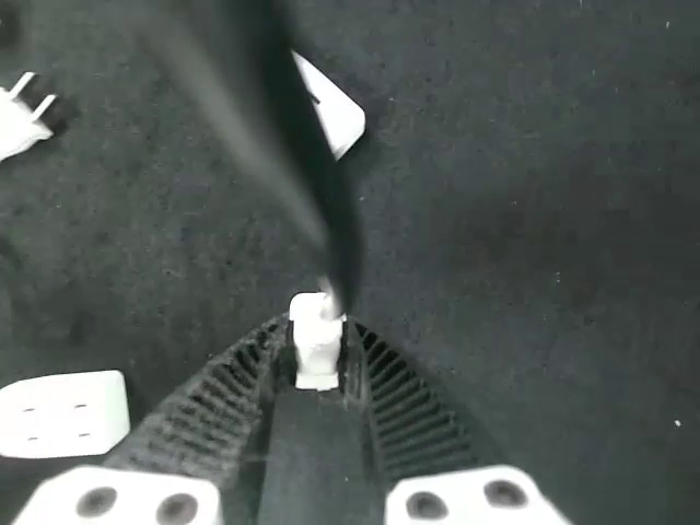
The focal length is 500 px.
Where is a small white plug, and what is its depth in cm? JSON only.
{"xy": [318, 345], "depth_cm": 12.4}
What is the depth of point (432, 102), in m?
0.20
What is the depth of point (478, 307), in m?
0.21
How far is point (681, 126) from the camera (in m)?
0.20
